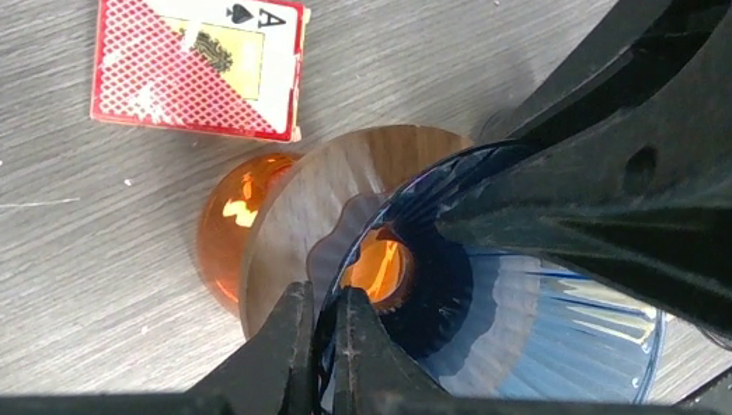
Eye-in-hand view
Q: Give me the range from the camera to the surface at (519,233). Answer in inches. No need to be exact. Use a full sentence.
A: The surface at (519,233) is at a depth of 6 inches.
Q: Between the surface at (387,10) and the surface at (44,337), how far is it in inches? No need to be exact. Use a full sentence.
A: Measured point to point, the surface at (44,337) and the surface at (387,10) are 9 inches apart.
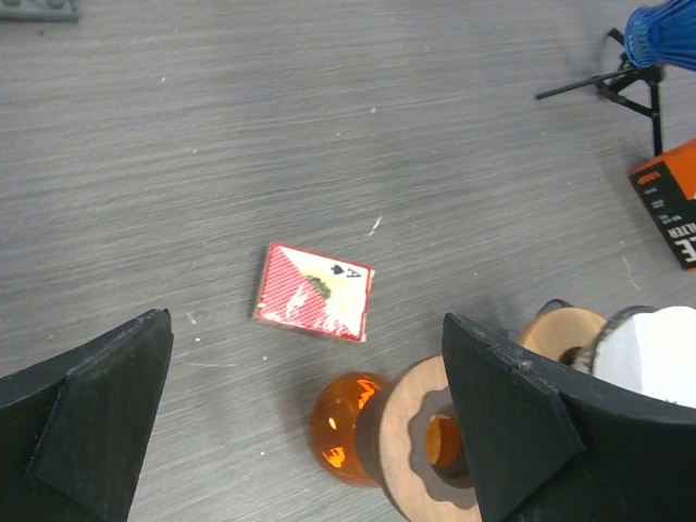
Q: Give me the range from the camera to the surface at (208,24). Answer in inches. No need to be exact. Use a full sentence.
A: The surface at (208,24) is at a depth of 17 inches.
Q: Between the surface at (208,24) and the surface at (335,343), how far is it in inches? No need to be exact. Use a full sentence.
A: Measured point to point, the surface at (335,343) and the surface at (208,24) are 13 inches apart.
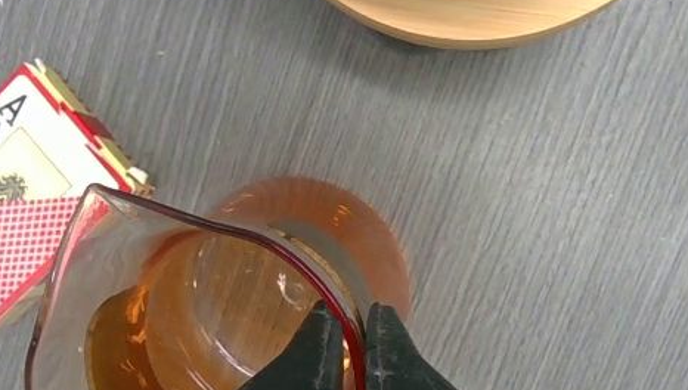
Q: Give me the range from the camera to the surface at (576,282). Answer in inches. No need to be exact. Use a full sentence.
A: The surface at (576,282) is at a depth of 10 inches.
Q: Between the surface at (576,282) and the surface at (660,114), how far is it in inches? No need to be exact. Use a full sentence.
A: Measured point to point, the surface at (660,114) and the surface at (576,282) are 3 inches apart.
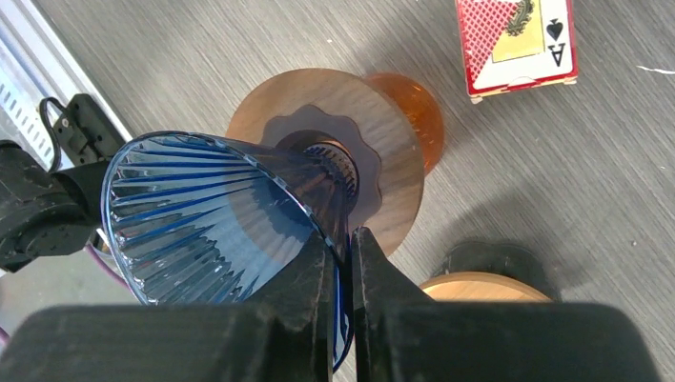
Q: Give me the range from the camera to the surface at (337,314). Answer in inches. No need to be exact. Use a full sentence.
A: The surface at (337,314) is at a depth of 4 inches.
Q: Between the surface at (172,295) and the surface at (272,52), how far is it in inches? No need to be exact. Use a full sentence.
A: Measured point to point, the surface at (272,52) and the surface at (172,295) are 9 inches apart.
